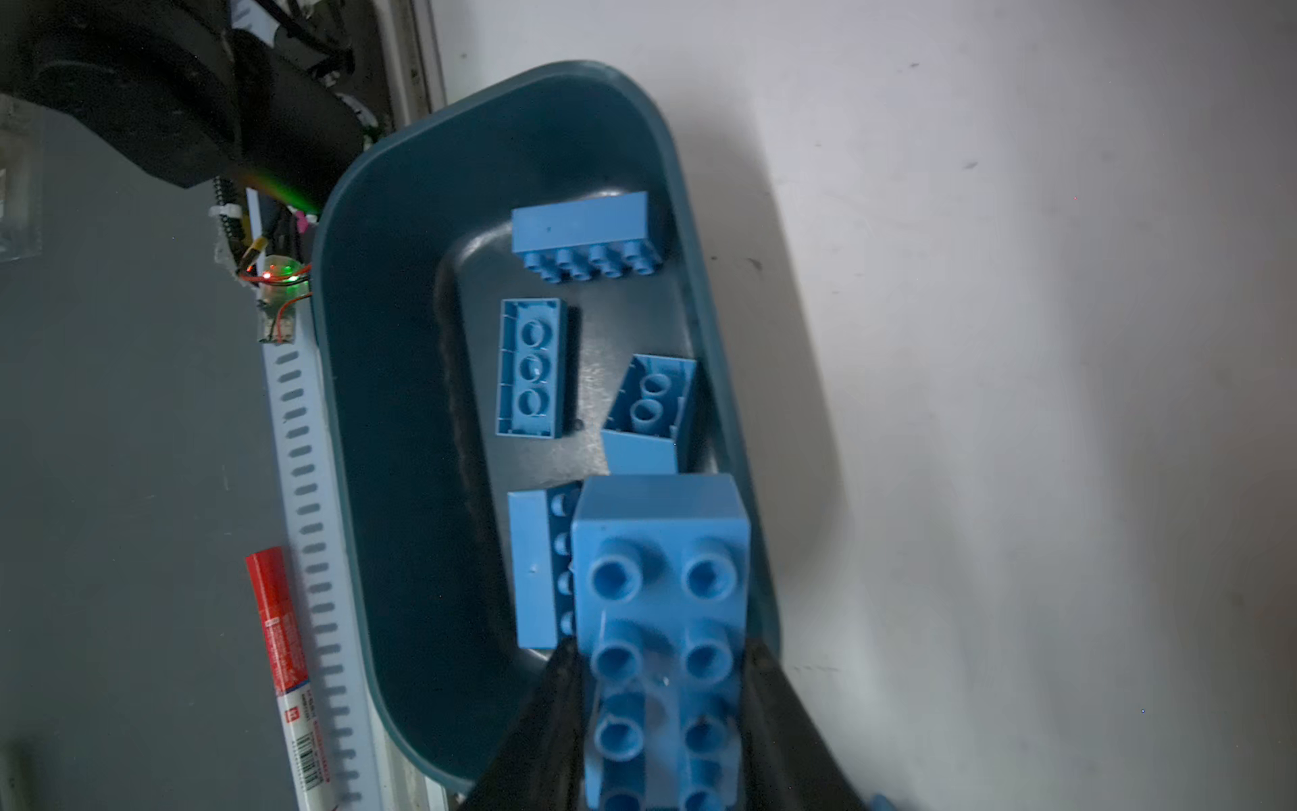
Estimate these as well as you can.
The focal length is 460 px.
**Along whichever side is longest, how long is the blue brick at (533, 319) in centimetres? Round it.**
6 cm

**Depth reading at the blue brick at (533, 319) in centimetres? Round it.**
23 cm

